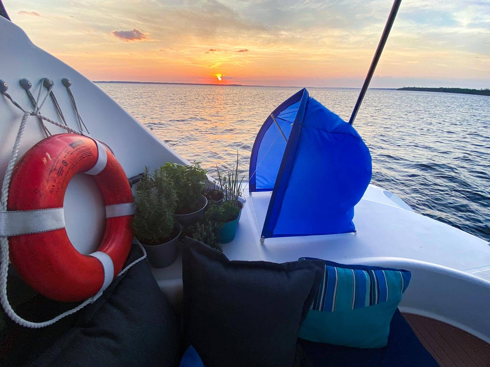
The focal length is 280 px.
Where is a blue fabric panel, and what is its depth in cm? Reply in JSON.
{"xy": [318, 176], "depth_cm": 124.1}
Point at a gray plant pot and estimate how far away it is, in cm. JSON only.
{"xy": [163, 251], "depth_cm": 114.0}
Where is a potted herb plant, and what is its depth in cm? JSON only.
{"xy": [156, 217], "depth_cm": 107.2}
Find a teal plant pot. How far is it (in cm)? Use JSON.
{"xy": [230, 229], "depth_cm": 133.3}
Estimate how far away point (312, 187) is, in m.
1.258
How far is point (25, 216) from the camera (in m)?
0.760
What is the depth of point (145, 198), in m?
1.067
